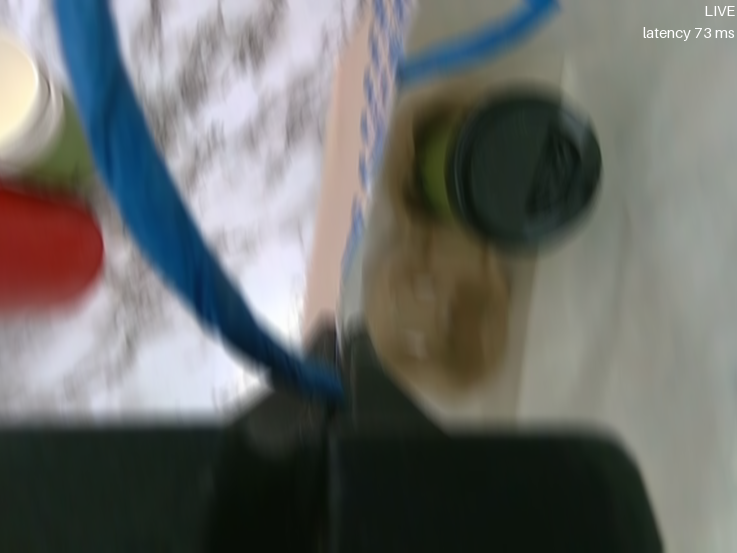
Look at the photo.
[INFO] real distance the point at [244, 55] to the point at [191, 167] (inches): 4
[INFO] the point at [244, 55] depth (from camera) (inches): 17
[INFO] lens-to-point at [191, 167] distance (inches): 17
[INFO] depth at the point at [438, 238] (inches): 15
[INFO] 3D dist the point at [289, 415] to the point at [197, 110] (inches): 16
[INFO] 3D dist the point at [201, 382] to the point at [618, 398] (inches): 14
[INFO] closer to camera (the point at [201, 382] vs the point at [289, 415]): point at [289, 415]
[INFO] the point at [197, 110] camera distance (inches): 17
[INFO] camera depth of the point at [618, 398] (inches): 16
